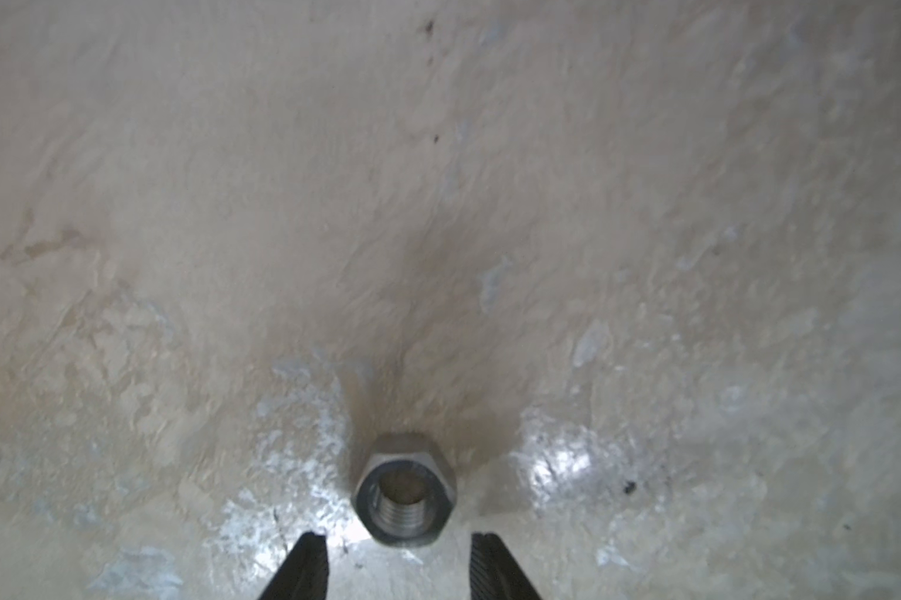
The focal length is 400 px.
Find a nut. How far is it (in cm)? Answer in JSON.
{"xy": [407, 483], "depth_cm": 10.7}
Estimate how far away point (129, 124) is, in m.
0.10
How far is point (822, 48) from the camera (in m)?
0.08
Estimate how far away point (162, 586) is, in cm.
12.4
